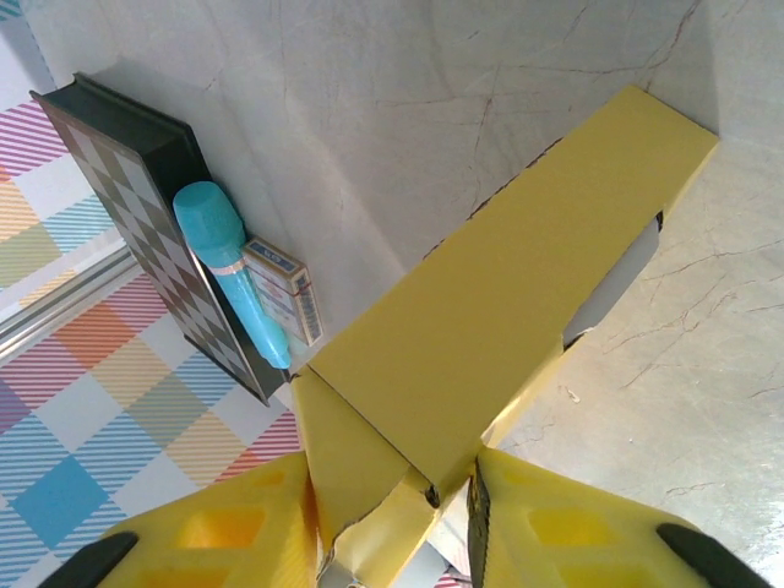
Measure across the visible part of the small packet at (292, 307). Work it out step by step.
Actual span ≈ 9.9 cm
Edge pixels: (266, 241), (308, 346)
Apparent span = √((308 - 266)² + (346 - 241)²) = 113 px
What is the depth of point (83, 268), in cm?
77.6
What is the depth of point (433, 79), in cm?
18.8
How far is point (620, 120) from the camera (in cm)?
13.3
